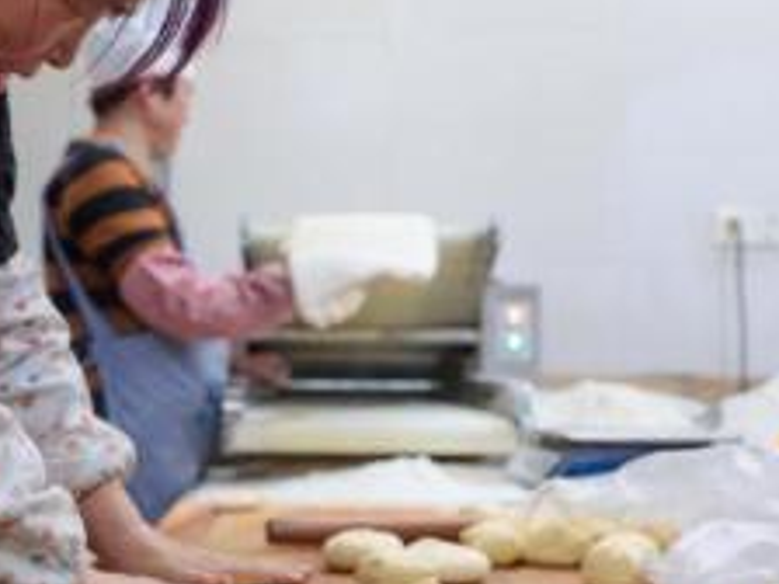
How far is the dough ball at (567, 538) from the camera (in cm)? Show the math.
Edges: (523, 526), (613, 531)
Physical size ≈ 11.4 cm
Size in pixels = √((613 − 523)² + (531 − 526)²) = 90 px
Focal length ≈ 1480 px
Distance from the camera = focal length × physical size / size in pixels = 1480 × 11.4 / 90 = 187.5 cm
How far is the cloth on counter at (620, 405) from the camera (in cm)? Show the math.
Edges: (529, 409), (709, 409)
Physical size ≈ 34.1 cm
Size in pixels = 709 − 529 = 180 px
Distance from the camera = focal length × physical size / size in pixels = 1480 × 34.1 / 180 = 280.4 cm
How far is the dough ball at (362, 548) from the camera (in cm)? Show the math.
Edges: (327, 569), (397, 535)
Physical size ≈ 9.4 cm
Size in pixels = √((397 − 327)² + (569 − 535)²) = 78 px
Distance from the camera = focal length × physical size / size in pixels = 1480 × 9.4 / 78 = 178.4 cm
